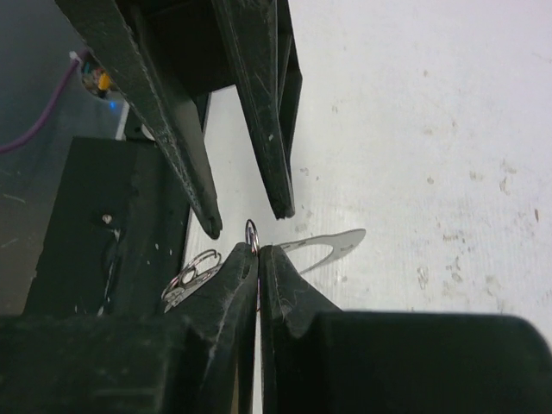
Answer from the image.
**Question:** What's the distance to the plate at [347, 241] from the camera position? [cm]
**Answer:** 36.5

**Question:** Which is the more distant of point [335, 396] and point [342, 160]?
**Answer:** point [342, 160]

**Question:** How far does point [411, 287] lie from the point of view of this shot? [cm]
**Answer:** 35.3

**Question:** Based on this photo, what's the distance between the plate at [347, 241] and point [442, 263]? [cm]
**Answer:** 9.2

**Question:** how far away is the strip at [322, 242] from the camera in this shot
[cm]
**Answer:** 36.4

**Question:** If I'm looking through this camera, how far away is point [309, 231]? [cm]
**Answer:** 36.8

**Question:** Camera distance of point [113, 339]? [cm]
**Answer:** 3.2

